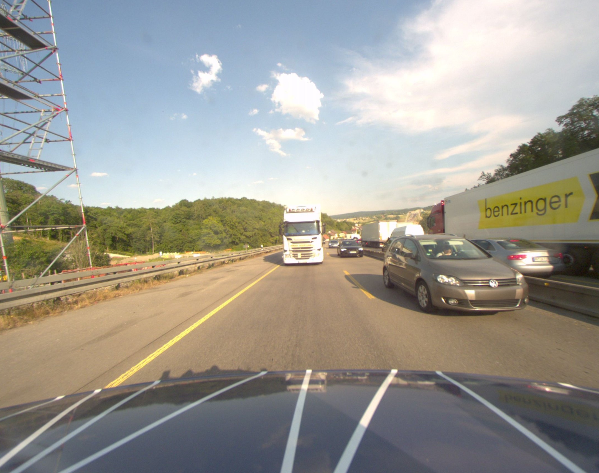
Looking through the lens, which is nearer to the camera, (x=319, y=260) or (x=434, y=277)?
(x=434, y=277)

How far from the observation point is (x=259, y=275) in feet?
41.9

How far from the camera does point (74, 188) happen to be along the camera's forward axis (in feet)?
29.8

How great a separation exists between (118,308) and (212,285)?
339cm

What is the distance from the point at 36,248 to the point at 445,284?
182 feet

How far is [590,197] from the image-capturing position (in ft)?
24.2

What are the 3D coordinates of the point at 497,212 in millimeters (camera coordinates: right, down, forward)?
(9190, -1090, 11295)

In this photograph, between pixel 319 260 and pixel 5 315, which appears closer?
pixel 5 315

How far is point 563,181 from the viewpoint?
821cm

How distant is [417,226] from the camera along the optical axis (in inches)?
983

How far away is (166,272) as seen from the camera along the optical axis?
10.9 m

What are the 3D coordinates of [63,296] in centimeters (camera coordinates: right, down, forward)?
(-581, 148, 644)

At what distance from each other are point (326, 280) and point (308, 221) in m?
5.56

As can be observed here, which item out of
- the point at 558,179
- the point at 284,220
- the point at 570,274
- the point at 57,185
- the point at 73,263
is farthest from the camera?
the point at 73,263

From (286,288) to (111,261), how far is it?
229 ft

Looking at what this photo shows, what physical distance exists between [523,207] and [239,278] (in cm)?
1239

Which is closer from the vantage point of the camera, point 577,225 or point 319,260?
point 577,225

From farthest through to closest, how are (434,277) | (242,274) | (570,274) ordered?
(242,274), (570,274), (434,277)

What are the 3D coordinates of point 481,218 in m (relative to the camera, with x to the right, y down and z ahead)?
(9.26, -0.91, 12.43)

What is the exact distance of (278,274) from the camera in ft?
42.3

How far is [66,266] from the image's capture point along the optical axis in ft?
158

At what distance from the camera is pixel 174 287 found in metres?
10.2

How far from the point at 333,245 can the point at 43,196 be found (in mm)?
38332
